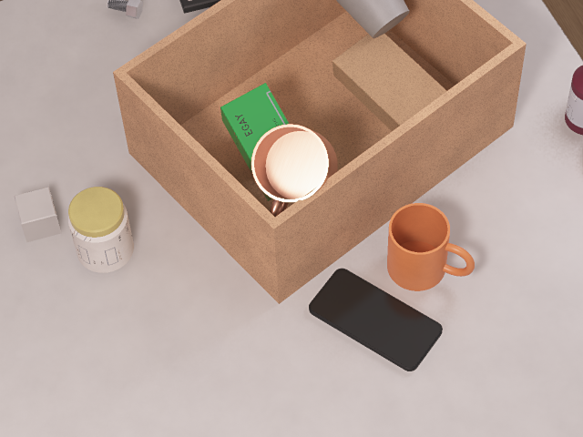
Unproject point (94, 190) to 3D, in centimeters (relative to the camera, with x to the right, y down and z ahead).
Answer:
(-23.7, -3.3, 187.8)

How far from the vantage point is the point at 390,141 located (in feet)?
5.956

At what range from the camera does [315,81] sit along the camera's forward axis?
6.812 feet

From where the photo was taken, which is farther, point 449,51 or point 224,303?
point 449,51

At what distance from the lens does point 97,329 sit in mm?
1885

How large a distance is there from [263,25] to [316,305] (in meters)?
0.385

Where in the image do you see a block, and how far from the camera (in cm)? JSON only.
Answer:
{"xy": [37, 214], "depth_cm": 192.4}

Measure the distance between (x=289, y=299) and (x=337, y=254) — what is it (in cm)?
8.2

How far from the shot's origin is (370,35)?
199.4 centimetres

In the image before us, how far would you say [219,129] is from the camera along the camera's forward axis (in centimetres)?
203.8

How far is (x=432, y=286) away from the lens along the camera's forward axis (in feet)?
6.238

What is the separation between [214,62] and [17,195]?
30.1 centimetres

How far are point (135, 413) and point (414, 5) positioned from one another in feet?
2.107

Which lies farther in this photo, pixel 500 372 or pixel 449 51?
pixel 449 51

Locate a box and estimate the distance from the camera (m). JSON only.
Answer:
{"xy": [385, 79], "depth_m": 1.962}

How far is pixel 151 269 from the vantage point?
192.9cm

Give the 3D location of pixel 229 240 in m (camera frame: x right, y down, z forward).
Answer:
(-0.076, 0.027, 1.907)

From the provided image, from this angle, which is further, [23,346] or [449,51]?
[449,51]

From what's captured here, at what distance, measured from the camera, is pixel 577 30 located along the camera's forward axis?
2.997 metres
